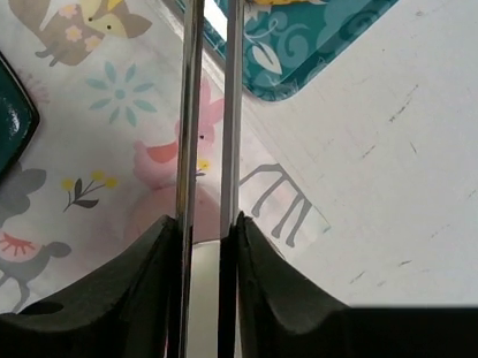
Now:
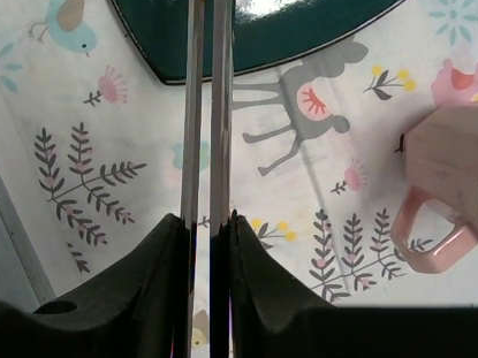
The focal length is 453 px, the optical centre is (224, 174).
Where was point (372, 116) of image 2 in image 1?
[89, 227]
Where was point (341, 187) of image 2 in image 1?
hidden
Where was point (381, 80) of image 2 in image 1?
[78, 190]
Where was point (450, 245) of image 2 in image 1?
out of view
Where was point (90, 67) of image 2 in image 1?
out of view
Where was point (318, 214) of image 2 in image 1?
hidden
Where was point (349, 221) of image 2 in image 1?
hidden
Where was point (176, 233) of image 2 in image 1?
on the gripper
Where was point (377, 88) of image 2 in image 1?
[77, 200]
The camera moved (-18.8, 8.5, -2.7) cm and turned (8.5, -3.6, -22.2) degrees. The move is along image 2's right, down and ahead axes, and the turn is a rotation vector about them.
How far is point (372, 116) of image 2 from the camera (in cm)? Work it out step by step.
Match in image 1: (89, 227)
Lens distortion: small
With the camera's turn undone = (89, 227) rotated by (-8.5, 3.6, 22.2) degrees = (94, 243)
Shift in x = 94 - 372 = -278 px
Pixels from centre = 94 - 224 = -130 px
Depth = (focal length * move right - pixels from centre * move ahead) / shift = (453 * (-18.8) - (-130) * (-2.7)) / (-278) = (-8516.4 - 351) / (-278) = -8867.4 / (-278) = 31.9 cm
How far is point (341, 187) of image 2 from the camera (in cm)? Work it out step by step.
Match in image 1: hidden, so can't triangulate
Depth ~ 32.6 cm
